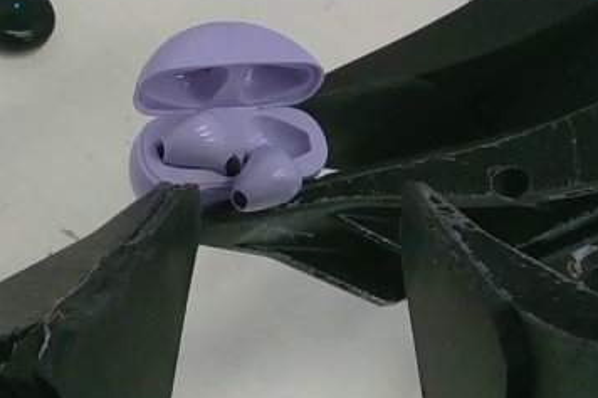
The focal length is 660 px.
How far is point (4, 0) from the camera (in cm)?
39.2
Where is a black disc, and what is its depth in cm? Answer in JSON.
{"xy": [12, 15], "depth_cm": 39.1}
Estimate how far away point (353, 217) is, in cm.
17.2
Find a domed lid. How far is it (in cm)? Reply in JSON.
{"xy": [214, 66], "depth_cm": 14.7}
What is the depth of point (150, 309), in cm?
10.7
